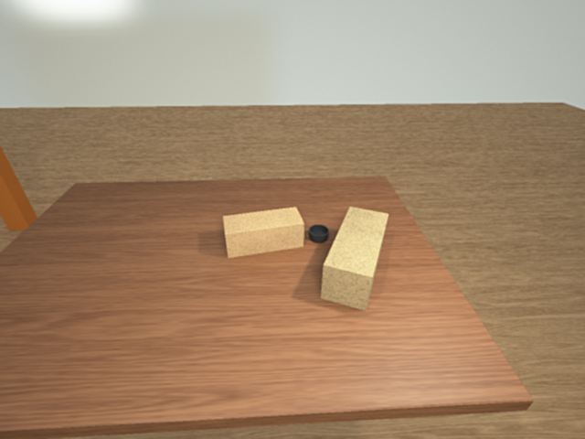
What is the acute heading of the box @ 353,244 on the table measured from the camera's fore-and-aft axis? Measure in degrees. 21
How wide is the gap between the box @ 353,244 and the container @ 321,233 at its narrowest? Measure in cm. 4
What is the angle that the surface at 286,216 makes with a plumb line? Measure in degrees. 90
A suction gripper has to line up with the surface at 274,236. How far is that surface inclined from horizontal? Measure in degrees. 90
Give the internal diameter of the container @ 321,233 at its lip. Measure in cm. 4
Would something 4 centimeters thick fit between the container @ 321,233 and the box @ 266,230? nope
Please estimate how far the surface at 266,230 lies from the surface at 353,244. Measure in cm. 18
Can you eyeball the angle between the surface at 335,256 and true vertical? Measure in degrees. 90
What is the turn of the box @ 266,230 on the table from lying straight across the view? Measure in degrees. 14
